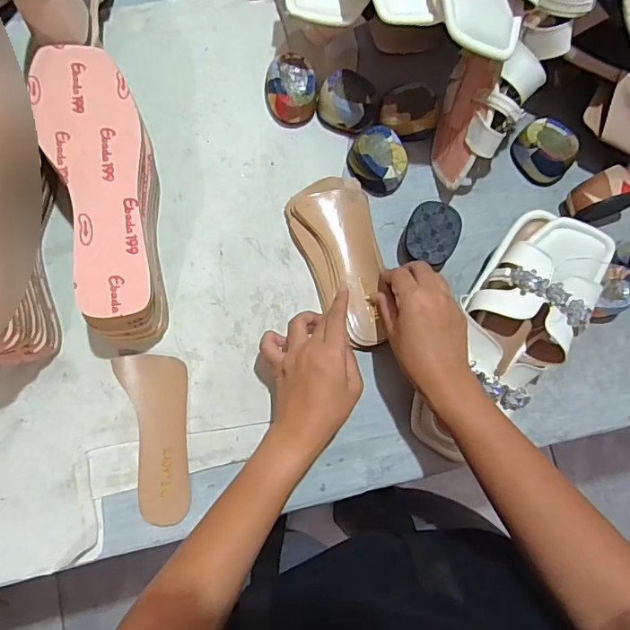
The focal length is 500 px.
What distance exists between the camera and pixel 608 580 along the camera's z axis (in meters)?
0.322

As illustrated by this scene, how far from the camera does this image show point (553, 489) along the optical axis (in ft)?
1.161

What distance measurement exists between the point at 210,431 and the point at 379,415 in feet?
0.532

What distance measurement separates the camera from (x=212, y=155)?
51.0 centimetres

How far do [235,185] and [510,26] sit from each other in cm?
27.8

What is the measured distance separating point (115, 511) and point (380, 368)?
11.00 inches

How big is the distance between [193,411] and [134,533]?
0.392 feet

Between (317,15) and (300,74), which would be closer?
(317,15)

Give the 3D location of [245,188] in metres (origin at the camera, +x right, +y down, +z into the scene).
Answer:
(-0.071, -0.128, 0.506)

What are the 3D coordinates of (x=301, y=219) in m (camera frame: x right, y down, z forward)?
(-0.013, -0.094, 0.489)

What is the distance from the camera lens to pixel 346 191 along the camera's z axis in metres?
0.489

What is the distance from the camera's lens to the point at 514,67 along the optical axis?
0.422 meters

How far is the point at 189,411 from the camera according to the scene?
472 mm

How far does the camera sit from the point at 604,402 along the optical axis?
49.1cm

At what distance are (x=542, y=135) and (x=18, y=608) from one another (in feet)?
4.407

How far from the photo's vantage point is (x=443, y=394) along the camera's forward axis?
15.41 inches

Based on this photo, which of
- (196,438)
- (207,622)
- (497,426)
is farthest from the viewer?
(196,438)

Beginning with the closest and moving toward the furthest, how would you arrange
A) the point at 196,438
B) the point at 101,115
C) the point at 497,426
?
the point at 497,426 < the point at 101,115 < the point at 196,438

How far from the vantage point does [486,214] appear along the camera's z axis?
1.703 ft

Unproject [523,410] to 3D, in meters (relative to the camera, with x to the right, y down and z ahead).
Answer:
(0.205, 0.094, 0.490)

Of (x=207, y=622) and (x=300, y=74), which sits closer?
(x=207, y=622)

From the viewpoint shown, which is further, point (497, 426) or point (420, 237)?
point (420, 237)

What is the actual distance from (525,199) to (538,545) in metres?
0.345
